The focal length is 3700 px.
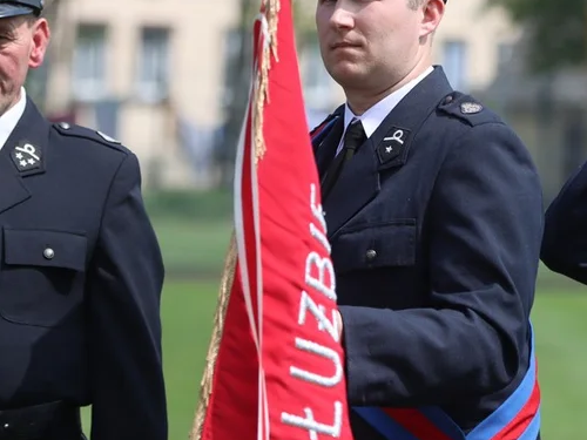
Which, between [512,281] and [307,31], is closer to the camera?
[512,281]

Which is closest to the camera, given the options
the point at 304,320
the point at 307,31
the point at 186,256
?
the point at 304,320

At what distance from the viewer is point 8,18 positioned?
372 inches

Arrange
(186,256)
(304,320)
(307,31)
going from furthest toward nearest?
(307,31) > (186,256) > (304,320)

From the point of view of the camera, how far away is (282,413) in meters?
7.38

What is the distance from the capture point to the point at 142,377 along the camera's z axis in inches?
357

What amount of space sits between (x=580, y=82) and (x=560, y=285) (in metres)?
31.2

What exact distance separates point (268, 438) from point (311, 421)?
3.7 inches

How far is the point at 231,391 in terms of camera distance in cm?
759

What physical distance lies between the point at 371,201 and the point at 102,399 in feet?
3.87

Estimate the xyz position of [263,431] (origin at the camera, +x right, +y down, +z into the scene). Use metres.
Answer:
(-0.06, 0.42, 7.36)

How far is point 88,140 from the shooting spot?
32.0 ft

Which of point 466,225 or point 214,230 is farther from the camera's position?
point 214,230

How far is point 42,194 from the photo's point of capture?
30.8ft

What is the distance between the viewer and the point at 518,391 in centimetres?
829

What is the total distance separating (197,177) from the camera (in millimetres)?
69220

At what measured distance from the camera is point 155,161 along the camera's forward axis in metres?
69.1

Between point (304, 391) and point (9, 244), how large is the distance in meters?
1.96

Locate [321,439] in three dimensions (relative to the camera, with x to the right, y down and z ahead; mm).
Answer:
(55, 438, 7378)

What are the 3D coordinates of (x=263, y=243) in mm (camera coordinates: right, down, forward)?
(-61, 48, 7582)

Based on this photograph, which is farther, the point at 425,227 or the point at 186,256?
the point at 186,256

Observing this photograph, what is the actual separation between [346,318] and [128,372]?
1664 mm

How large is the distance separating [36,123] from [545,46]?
6555cm
